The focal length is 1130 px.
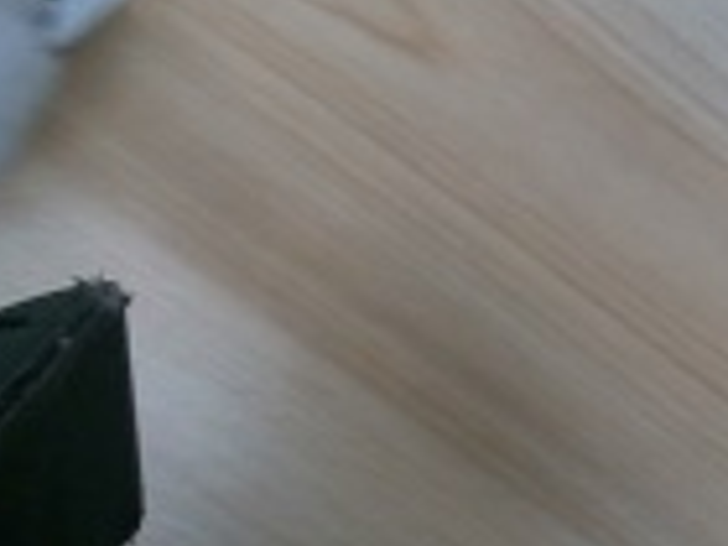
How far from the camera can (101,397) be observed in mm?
92

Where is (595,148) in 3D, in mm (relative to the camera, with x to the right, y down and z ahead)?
(31, -17, 151)

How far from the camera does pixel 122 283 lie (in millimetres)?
155

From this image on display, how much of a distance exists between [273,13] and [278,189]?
23 millimetres

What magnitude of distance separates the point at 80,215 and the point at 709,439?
0.299ft

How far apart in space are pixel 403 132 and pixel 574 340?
0.120ft

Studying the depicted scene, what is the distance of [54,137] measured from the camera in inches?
6.01

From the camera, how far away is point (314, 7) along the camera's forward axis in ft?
0.492

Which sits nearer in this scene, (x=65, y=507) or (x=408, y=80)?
(x=65, y=507)

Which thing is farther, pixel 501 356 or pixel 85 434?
pixel 501 356

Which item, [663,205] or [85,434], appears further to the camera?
[663,205]

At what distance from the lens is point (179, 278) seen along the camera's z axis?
155 millimetres

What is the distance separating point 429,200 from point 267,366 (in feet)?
0.103

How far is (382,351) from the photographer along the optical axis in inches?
6.10

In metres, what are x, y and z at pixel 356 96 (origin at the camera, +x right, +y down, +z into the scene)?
(-0.001, -0.023, 0.151)

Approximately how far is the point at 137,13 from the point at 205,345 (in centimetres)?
4.4

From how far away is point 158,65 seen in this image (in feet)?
0.497

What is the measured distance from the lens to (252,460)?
0.515ft

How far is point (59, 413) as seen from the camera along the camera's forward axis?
8.4 centimetres

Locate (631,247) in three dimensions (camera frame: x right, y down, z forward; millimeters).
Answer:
(37, -4, 152)
